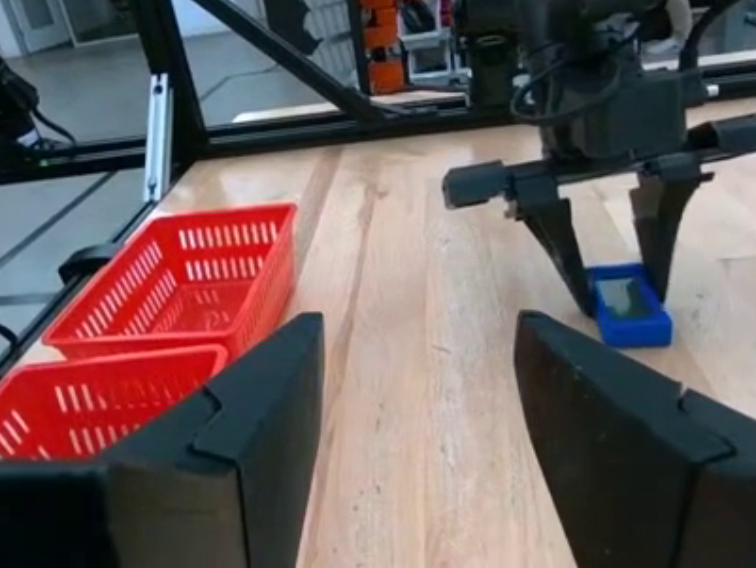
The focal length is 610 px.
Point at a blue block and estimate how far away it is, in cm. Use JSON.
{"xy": [630, 314], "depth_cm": 33.6}
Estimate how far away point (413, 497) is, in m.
0.27
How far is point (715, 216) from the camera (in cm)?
43.8
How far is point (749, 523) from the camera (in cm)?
5.1
